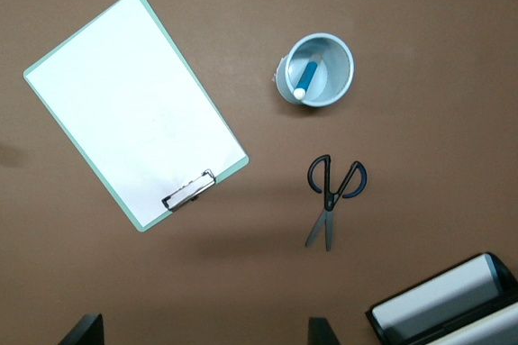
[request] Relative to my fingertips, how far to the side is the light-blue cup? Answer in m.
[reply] 0.161 m right.
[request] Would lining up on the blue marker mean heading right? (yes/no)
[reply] Yes.
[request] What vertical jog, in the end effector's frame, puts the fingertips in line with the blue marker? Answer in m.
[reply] 0.173 m up.
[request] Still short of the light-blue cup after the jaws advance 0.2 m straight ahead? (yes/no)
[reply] Yes.
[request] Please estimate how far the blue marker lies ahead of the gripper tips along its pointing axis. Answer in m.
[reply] ~0.308 m.
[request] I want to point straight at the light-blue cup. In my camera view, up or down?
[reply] Up.
